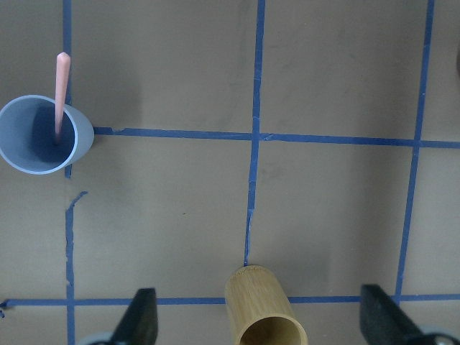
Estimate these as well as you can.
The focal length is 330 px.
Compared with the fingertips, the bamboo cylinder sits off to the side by 2 centimeters right.
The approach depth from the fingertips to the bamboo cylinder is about 19 centimeters.
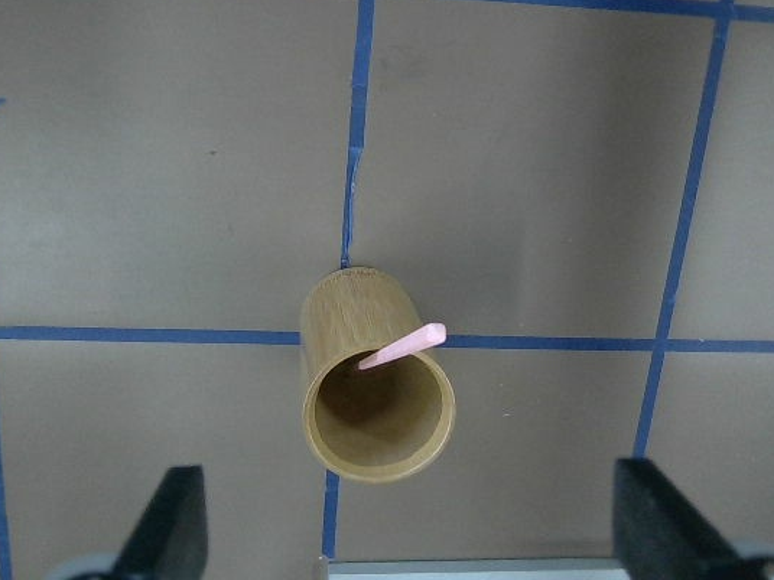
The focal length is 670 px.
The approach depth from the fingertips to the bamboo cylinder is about 24 centimeters.
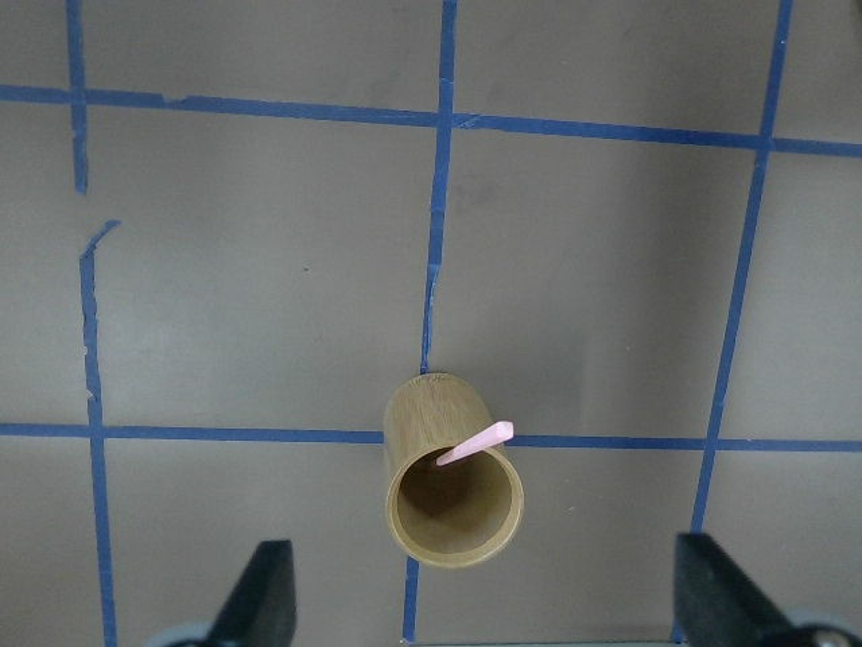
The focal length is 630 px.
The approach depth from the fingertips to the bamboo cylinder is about 25 centimeters.
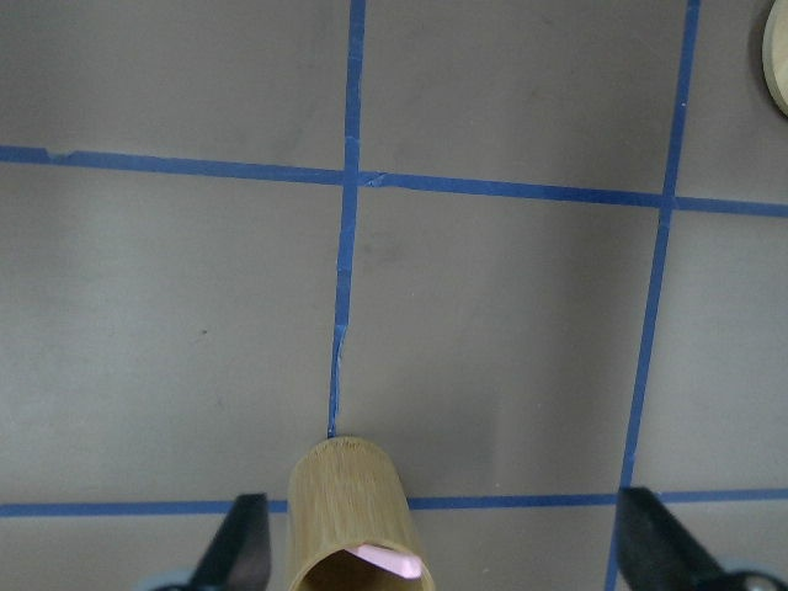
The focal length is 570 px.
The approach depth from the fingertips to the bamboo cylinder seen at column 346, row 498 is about 17 centimeters.
